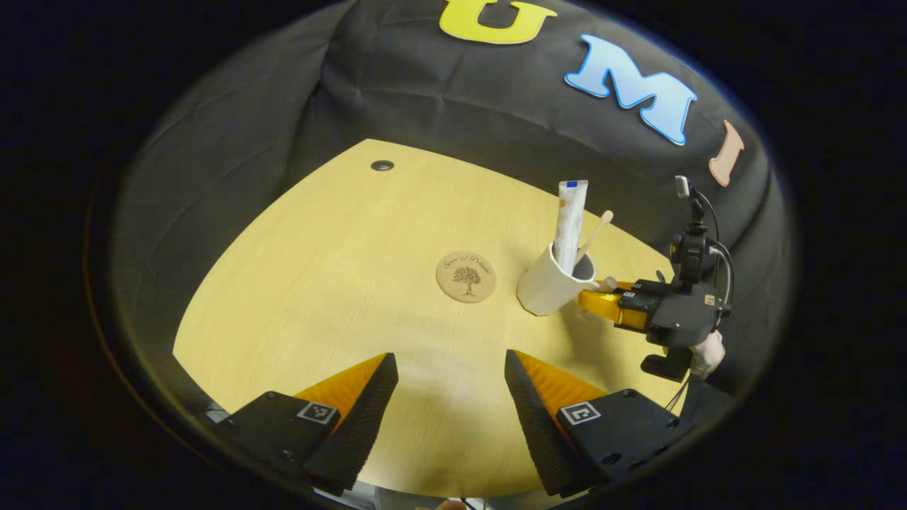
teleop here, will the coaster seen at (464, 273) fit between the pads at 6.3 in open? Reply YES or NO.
YES
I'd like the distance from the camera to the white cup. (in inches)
11.3 in
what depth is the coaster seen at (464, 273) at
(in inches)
14.0 in
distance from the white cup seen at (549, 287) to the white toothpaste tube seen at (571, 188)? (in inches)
5.9 in
